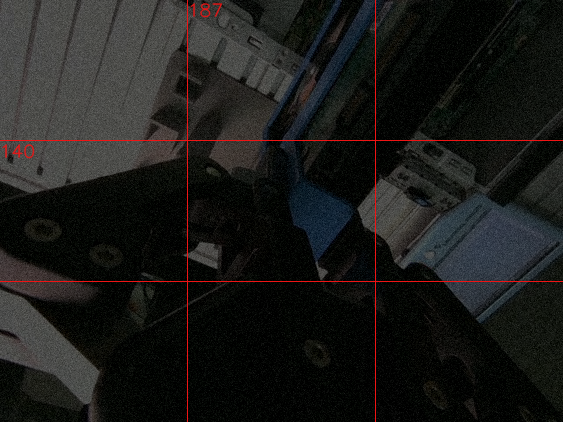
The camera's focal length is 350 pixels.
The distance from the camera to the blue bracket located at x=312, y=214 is 13.4 centimetres.
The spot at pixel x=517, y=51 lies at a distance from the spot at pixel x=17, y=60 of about 60.0 centimetres.
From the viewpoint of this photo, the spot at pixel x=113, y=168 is 49.8 centimetres away.
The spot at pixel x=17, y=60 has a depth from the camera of 42.2 centimetres.
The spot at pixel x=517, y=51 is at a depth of 40.2 centimetres.
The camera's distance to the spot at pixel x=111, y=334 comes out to 6.7 centimetres.
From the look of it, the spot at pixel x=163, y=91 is 43.5 centimetres from the camera.
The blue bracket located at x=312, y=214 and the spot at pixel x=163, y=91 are 37.2 centimetres apart.
